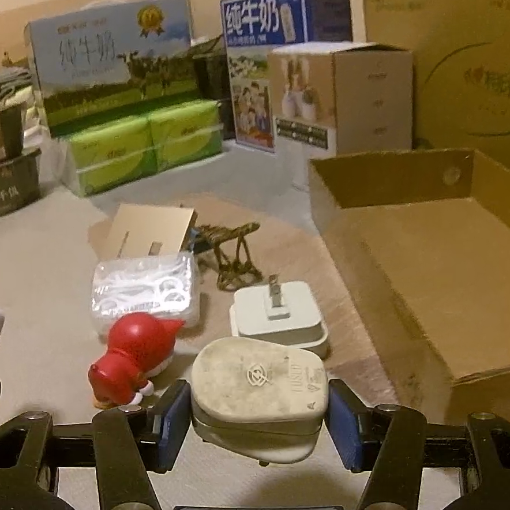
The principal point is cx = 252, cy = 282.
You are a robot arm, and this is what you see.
**What is the position of the red figurine expressed in the camera frame? Axes: x right, y down, z forward. Answer in inches.**
(-2.9, 1.4, 10.4)

**camera frame is x right, y down, z forward. where is the white adapter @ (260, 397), in inches?**
(0.0, 1.3, 4.9)

